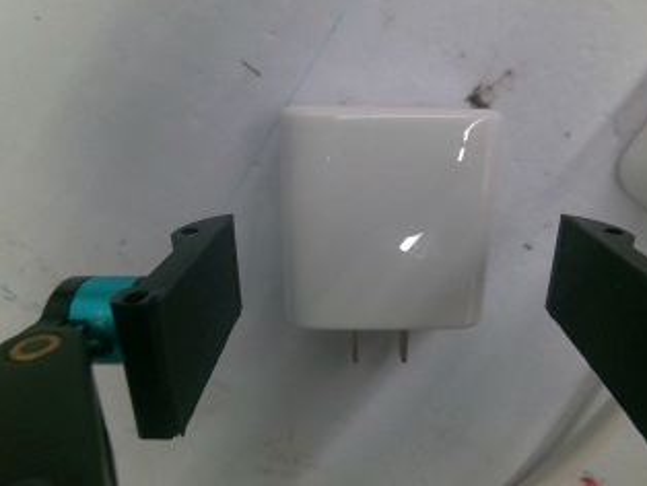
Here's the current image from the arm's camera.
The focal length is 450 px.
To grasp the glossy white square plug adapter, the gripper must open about 1.6 in.
